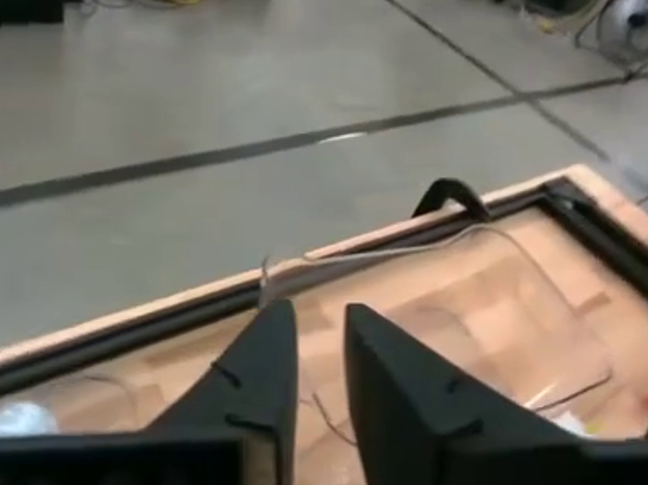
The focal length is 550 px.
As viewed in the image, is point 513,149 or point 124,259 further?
point 513,149

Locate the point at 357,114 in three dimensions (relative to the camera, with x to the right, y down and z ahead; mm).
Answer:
(144, -567, 2424)

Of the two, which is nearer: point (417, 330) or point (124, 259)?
point (417, 330)

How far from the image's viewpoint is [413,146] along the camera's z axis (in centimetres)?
236.0

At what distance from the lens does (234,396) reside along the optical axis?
67 millimetres

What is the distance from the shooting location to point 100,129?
1903mm

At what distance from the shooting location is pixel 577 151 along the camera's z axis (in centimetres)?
270.3

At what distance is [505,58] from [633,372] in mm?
3007

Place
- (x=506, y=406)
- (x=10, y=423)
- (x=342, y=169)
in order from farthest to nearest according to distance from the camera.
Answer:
(x=342, y=169) → (x=10, y=423) → (x=506, y=406)

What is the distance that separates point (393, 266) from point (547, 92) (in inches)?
112.73

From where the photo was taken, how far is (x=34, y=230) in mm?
1516

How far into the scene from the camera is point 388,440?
7.9cm

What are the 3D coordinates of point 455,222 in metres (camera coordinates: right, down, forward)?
(0.156, -0.025, 0.673)

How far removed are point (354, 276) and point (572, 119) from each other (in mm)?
2754

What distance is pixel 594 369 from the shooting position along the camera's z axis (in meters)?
0.579

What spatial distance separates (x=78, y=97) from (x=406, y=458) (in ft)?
7.253

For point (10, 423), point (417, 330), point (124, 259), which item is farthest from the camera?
point (124, 259)

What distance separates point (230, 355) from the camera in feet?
0.258

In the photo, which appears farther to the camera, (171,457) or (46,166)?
(46,166)

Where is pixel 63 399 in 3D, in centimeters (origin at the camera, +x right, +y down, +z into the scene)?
(-19.6, 11.9, 39.8)

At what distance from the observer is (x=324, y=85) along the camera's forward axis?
8.330 feet

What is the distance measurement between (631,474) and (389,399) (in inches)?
1.63

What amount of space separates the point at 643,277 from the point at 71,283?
1300mm
